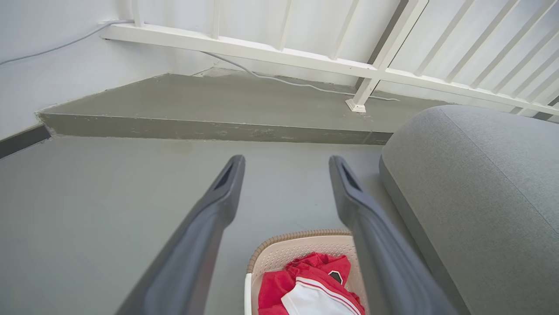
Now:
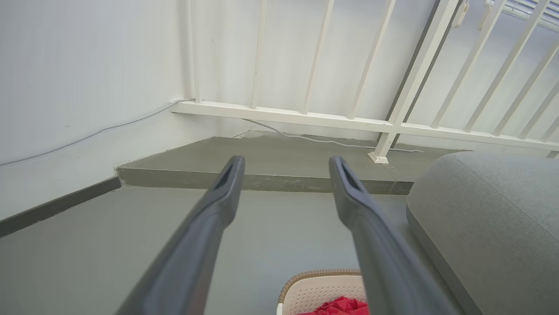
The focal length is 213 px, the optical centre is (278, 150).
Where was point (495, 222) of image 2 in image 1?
[473, 182]
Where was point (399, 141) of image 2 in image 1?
[377, 88]
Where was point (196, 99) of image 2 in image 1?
[136, 22]
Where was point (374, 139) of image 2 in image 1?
[352, 84]
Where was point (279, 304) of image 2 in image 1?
[248, 275]
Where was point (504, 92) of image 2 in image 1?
[492, 42]
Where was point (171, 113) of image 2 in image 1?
[103, 39]
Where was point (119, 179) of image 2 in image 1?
[46, 127]
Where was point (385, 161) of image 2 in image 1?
[362, 109]
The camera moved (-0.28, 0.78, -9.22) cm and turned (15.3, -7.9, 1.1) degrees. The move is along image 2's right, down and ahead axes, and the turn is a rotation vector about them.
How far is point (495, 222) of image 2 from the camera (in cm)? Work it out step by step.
Same point in image 1: (473, 182)
Lens distortion: too large to triangulate
Depth by eye ≈ 42.2 cm
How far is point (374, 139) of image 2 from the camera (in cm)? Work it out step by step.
Same point in image 1: (352, 84)
Lens distortion: small
Without the rotation = (352, 84) rotated by (-15.3, 7.9, -1.1) degrees = (382, 139)
Parallax in x = 382 − 374 = 8 px, too small to triangulate
Depth by eye ≈ 110.1 cm
